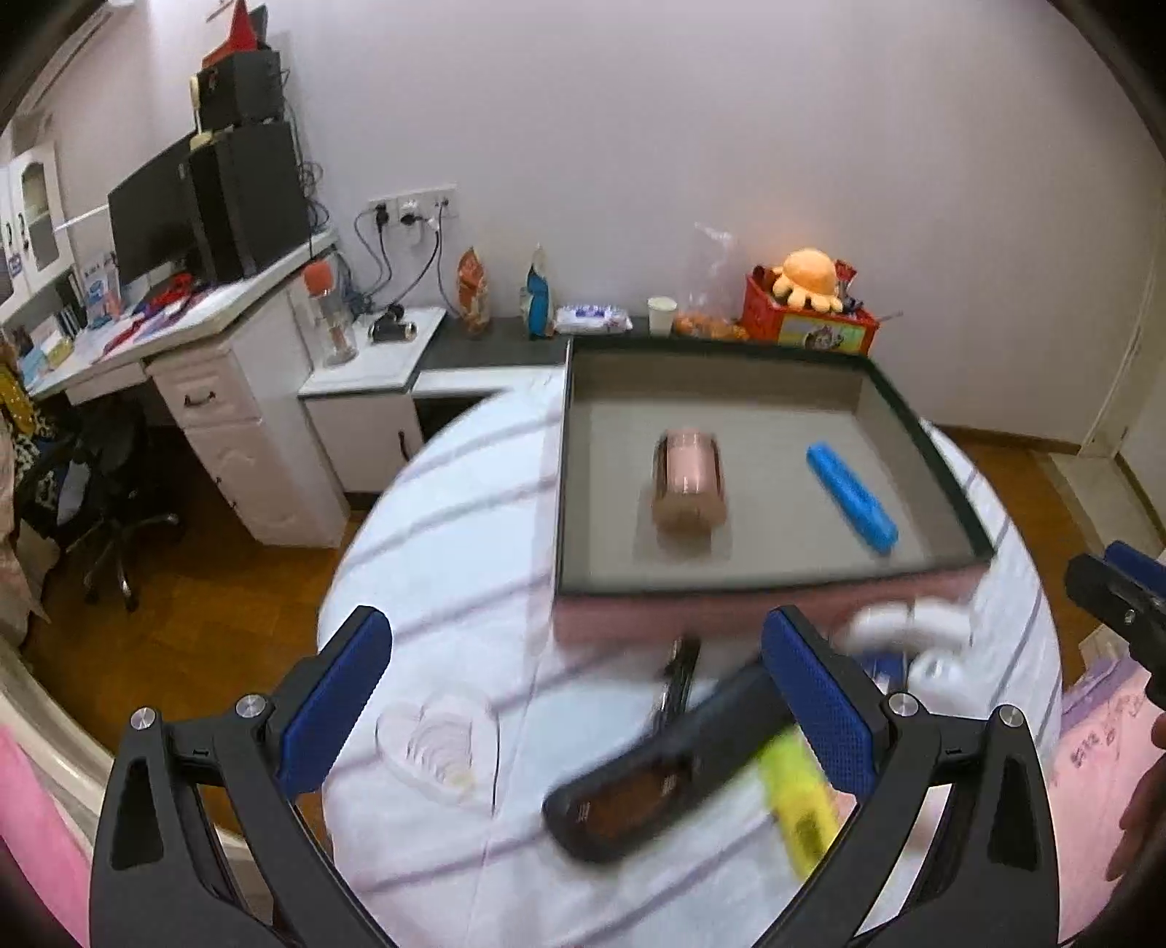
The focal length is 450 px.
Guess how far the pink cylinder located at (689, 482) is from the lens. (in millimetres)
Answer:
250 mm
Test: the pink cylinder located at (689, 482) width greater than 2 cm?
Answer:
yep
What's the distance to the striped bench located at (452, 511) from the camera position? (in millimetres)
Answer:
294 mm
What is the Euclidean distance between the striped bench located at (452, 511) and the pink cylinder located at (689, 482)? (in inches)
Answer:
6.1 in
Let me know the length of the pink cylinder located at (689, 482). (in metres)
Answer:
0.069 m
